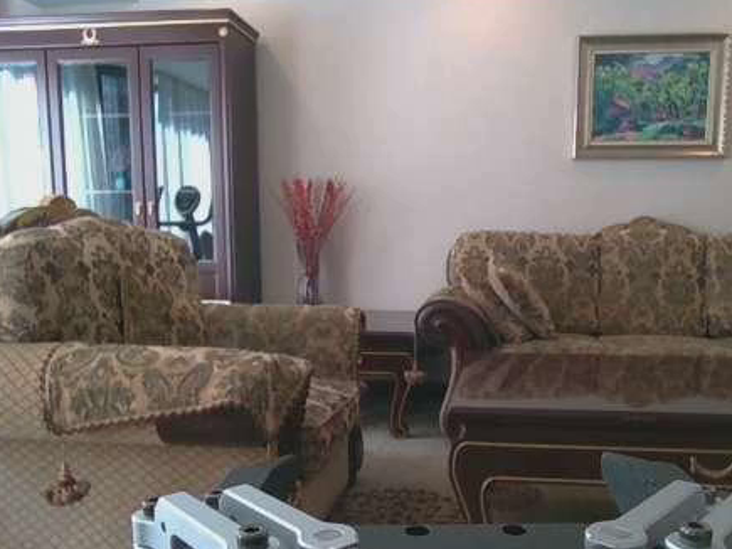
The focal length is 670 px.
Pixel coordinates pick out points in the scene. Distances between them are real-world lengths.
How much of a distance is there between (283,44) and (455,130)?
3.576 feet

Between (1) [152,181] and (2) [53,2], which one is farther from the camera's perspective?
(2) [53,2]

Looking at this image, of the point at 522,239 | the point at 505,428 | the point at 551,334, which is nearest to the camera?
the point at 505,428

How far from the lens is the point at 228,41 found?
11.443 ft

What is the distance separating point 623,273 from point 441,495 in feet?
5.28

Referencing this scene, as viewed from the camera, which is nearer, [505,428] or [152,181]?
[505,428]

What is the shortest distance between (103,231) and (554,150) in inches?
96.89

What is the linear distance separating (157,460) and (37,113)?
9.072 feet

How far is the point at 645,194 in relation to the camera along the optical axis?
11.557 feet

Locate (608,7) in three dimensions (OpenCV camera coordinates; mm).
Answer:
(1294, -1421, 3517)

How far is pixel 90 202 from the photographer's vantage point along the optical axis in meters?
3.71

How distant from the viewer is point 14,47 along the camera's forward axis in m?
3.71

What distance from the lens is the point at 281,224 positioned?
392.5 cm

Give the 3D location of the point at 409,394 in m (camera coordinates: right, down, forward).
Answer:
(0.204, 0.556, 3.027)

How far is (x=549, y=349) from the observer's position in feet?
8.81

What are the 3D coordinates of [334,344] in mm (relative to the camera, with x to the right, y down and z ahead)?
(-110, 250, 2367)

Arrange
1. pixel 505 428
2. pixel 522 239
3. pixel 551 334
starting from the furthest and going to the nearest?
pixel 522 239 > pixel 551 334 > pixel 505 428

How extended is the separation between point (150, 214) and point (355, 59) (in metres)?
1.41

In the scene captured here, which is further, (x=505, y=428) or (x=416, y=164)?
(x=416, y=164)

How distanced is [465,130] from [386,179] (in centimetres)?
51.6

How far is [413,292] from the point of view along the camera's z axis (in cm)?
379.7

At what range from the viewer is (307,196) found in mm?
3652

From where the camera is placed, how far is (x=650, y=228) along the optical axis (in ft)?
10.93
